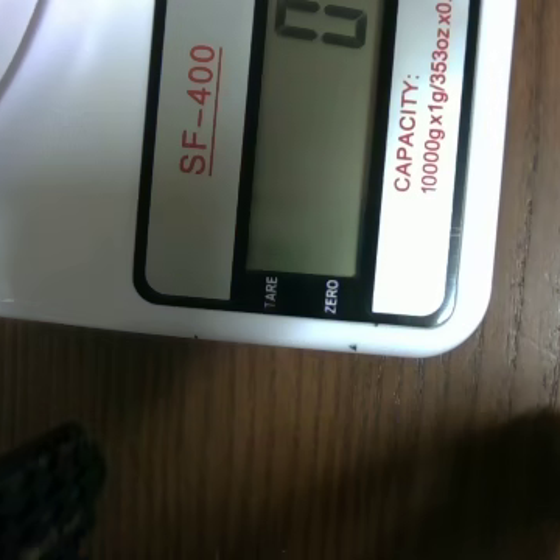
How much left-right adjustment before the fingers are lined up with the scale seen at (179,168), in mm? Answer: left: 27 mm
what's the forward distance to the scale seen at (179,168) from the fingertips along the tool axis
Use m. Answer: 0.017 m
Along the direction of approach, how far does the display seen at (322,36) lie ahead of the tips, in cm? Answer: 2.7 cm
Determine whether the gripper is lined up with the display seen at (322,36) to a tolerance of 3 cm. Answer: no
